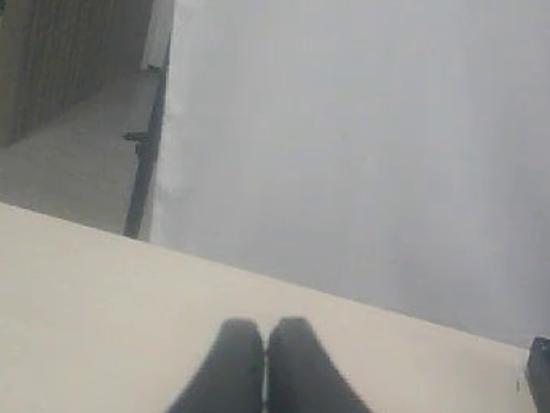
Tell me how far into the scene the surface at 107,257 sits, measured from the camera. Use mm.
I'd estimate 629mm.
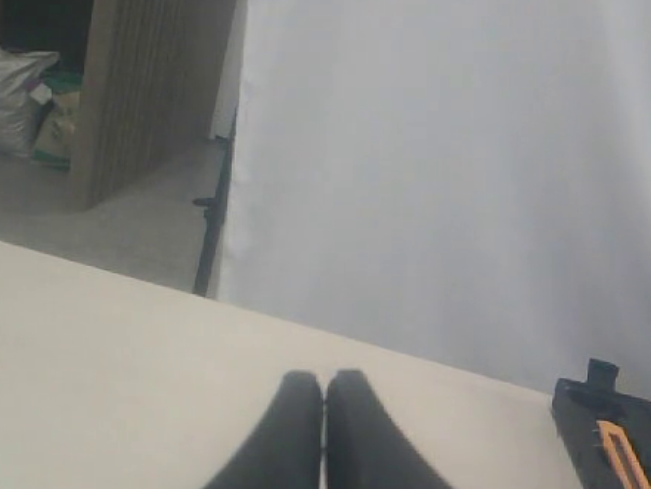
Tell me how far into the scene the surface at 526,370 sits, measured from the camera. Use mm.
I'd estimate 835mm.
